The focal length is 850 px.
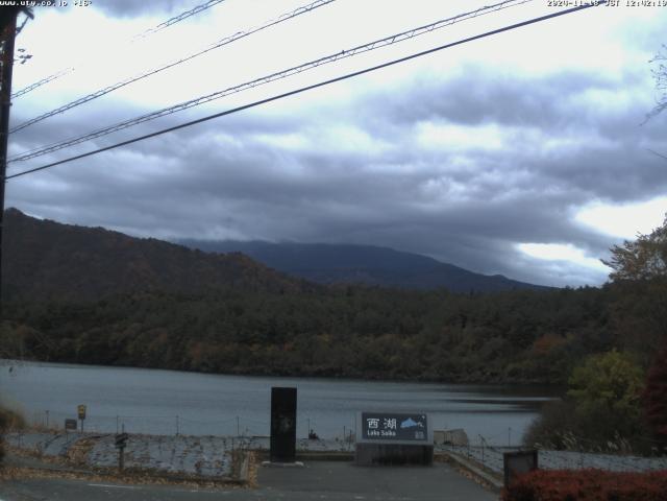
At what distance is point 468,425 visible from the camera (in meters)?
54.3

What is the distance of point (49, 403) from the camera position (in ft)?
209

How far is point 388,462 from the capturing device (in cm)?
2272

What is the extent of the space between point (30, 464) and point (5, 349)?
4657 millimetres

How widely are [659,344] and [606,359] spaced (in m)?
5.43

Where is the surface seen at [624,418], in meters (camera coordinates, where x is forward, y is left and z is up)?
(43.09, -14.70, -8.44)

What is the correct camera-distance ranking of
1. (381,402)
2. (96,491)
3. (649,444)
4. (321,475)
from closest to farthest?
(96,491) < (321,475) < (649,444) < (381,402)

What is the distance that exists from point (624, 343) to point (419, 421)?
30939 mm

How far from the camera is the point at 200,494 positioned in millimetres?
17266

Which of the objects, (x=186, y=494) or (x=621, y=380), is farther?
(x=621, y=380)

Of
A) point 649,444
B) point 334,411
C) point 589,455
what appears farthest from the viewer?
point 334,411

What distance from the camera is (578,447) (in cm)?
3634

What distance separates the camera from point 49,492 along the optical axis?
53.0 ft

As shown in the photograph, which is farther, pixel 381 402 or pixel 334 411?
pixel 381 402

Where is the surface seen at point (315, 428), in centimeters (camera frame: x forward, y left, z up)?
(4662, 100, -970)

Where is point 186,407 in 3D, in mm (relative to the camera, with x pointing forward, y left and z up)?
(62688, 10828, -11516)

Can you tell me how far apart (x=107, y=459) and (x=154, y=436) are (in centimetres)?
566

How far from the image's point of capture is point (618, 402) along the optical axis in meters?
43.6

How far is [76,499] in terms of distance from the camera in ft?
51.0

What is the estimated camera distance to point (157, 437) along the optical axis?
89.8 feet

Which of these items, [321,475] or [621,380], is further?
[621,380]

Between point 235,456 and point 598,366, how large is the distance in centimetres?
2832

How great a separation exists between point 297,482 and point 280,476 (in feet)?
2.62
